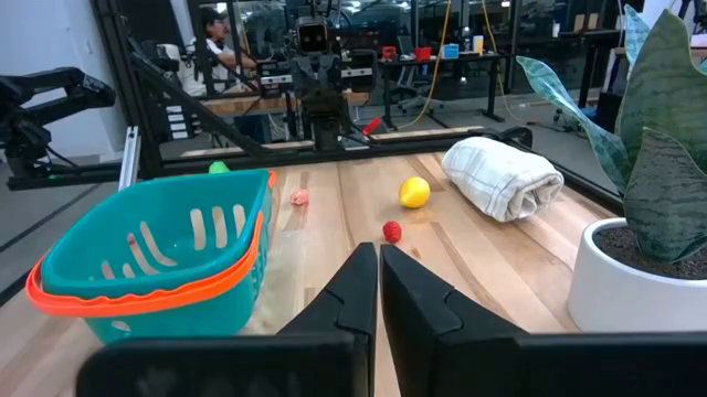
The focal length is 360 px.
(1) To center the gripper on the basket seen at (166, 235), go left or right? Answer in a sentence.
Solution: Compared with the jaws, the basket seen at (166, 235) is off to the left.
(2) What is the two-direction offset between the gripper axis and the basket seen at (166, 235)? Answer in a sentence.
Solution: In the tool frame, pointing the fingers straight at the basket seen at (166, 235) calls for a shift of 23.7 centimeters left and 13.9 centimeters down.
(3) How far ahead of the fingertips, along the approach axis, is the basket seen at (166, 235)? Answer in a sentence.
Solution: Along the tool axis, the basket seen at (166, 235) sits beyond the tool tip by 29.4 centimeters.
